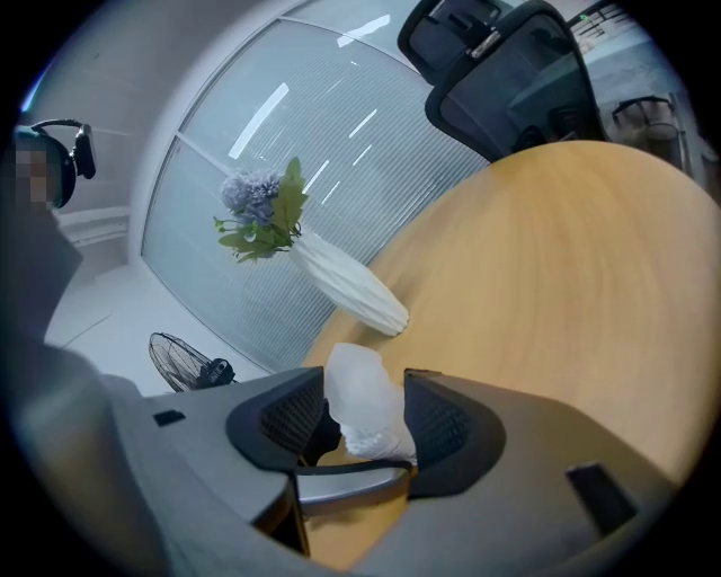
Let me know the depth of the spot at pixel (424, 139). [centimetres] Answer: 68.3cm
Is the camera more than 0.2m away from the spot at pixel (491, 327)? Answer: no
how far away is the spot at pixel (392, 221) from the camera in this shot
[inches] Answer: 33.2in
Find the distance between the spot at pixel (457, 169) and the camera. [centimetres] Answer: 72.8cm
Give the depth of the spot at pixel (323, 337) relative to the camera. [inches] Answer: 25.9in
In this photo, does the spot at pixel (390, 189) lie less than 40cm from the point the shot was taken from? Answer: no
